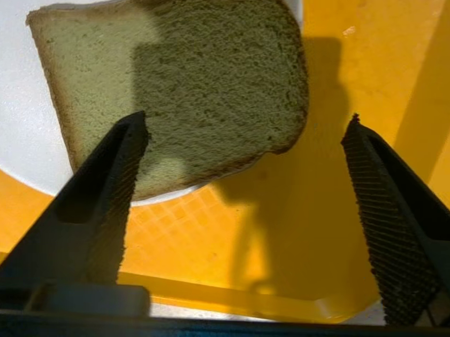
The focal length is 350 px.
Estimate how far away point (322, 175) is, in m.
0.229
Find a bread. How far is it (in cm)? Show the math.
Location: (183, 52)
Edges: (56, 109), (305, 67)
Size in the image = √((305 - 56)² + (109 - 67)²) = 253 px
True size ≈ 12.4 cm
Depth = focal length × true size / size in the image = 350 × 12.4 / 253 = 17.2 cm
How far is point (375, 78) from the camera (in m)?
0.215
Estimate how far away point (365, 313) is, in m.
0.257
